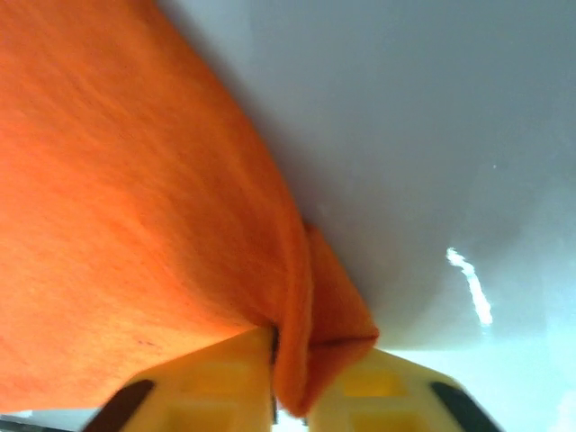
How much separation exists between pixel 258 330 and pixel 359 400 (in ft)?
0.108

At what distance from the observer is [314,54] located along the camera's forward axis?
48mm

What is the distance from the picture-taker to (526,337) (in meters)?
0.077

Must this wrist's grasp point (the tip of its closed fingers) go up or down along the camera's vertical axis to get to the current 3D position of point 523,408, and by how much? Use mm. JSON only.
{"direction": "down", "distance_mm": 21}

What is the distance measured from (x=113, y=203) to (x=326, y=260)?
47 mm

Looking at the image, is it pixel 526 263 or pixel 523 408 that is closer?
pixel 526 263

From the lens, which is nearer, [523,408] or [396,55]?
[396,55]

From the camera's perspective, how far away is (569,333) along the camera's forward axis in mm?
72

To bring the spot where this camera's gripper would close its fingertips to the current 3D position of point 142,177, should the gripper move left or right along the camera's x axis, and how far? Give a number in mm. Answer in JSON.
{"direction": "left", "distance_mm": 30}

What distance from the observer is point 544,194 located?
0.172 ft

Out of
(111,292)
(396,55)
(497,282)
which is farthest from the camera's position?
(111,292)

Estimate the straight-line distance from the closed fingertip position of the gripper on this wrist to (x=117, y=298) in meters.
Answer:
0.049

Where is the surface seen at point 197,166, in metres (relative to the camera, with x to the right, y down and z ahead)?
(-0.017, -0.009, 0.066)

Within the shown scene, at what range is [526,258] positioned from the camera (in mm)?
62

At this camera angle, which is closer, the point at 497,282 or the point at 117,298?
the point at 497,282

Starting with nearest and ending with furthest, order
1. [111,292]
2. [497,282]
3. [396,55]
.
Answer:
[396,55]
[497,282]
[111,292]

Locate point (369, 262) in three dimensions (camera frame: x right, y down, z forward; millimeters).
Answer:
(17, 9, 72)

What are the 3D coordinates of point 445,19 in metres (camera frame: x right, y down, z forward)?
(0.019, -0.023, 0.041)

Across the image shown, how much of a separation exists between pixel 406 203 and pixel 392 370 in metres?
0.033

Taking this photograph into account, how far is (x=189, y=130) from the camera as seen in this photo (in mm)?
62

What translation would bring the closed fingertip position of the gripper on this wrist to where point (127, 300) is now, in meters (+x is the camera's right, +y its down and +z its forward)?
(-0.045, -0.011, 0.003)

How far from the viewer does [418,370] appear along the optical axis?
0.067m

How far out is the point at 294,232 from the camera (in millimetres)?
68

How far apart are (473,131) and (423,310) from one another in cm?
4.4

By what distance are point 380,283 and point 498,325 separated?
2.8 cm

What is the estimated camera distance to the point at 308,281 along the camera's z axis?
72mm

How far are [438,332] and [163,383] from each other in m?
0.061
